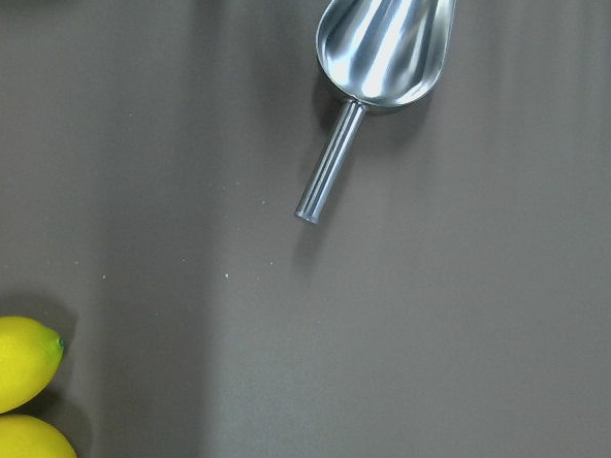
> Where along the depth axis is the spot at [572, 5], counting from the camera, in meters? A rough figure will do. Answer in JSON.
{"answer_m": 0.40}
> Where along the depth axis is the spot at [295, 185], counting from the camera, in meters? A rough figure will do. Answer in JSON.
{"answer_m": 0.39}
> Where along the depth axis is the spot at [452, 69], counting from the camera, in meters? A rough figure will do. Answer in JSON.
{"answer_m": 0.40}
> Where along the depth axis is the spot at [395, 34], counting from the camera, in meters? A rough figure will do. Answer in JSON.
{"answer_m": 0.38}
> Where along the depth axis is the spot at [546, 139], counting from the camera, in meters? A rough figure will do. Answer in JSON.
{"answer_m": 0.40}
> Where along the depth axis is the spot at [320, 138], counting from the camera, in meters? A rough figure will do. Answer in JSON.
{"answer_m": 0.39}
